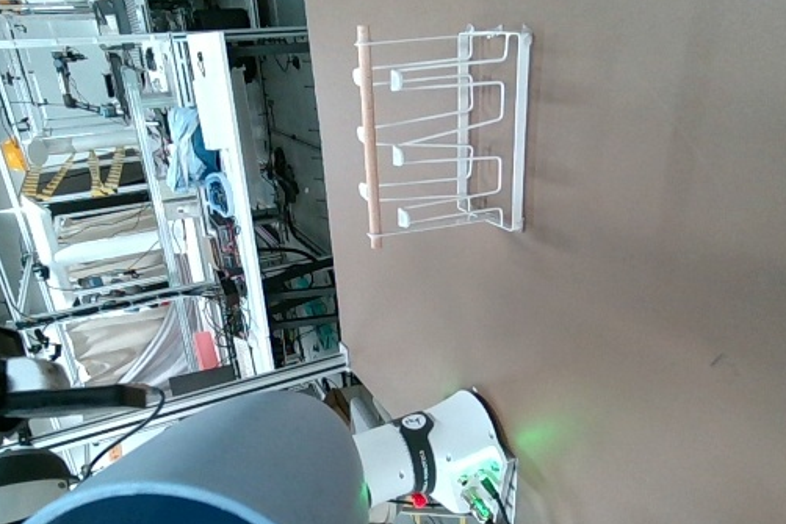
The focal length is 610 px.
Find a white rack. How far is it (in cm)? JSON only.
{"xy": [456, 152], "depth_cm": 90.0}
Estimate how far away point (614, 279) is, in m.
0.665
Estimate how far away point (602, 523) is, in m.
0.796
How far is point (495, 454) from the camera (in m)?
0.978
